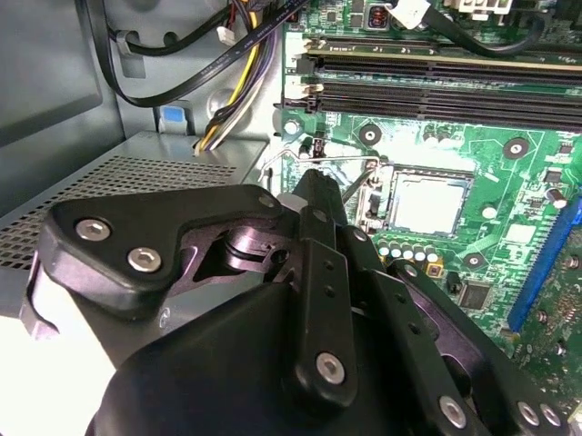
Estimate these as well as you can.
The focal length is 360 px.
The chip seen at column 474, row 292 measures 0.016 m across.
